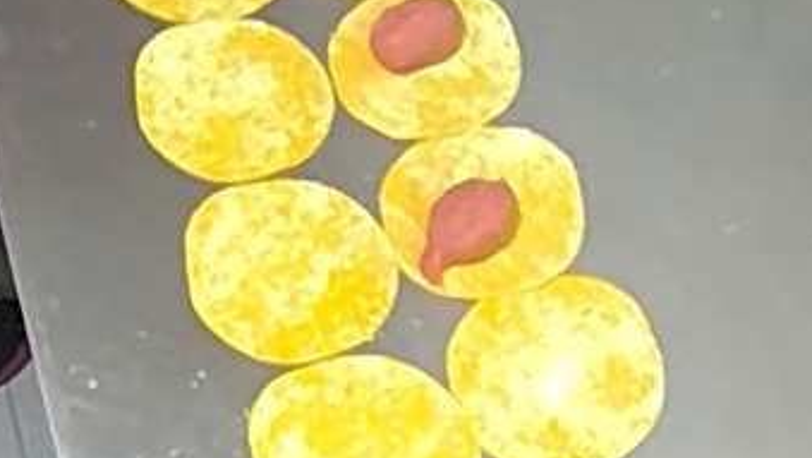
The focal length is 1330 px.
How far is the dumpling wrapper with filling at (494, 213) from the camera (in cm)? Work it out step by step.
Endpoints: (379, 213), (584, 213)
Real size ≈ 8.5 cm
Size in the image = 584 - 379 = 205 px
Depth = focal length × real size / size in the image = 1330 × 8.5 / 205 = 55.1 cm
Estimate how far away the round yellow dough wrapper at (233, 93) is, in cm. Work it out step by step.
Endpoints: (134, 102), (335, 102)
Real size ≈ 8.9 cm
Size in the image = 335 - 134 = 201 px
Depth = focal length × real size / size in the image = 1330 × 8.9 / 201 = 58.9 cm
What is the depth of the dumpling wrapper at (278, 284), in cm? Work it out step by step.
Endpoints: (184, 273), (400, 273)
Real size ≈ 8.9 cm
Size in the image = 400 - 184 = 216 px
Depth = focal length × real size / size in the image = 1330 × 8.9 / 216 = 54.8 cm
